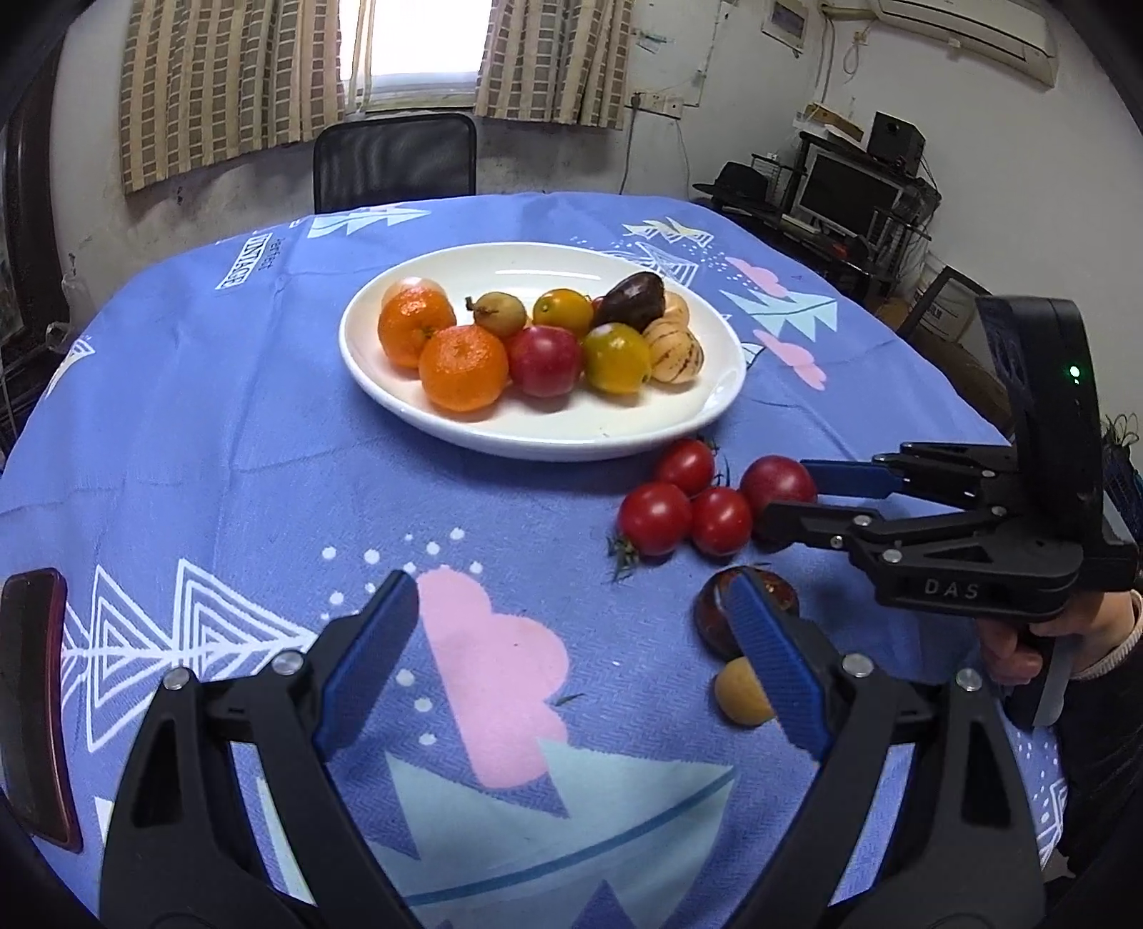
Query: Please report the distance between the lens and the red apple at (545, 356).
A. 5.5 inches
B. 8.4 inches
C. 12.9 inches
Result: B
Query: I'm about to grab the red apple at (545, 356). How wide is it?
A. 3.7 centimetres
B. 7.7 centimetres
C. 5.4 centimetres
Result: A
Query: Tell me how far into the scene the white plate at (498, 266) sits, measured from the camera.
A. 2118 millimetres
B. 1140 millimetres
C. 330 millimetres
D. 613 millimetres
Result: C
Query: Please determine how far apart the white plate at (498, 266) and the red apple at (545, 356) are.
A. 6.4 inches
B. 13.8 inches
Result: A
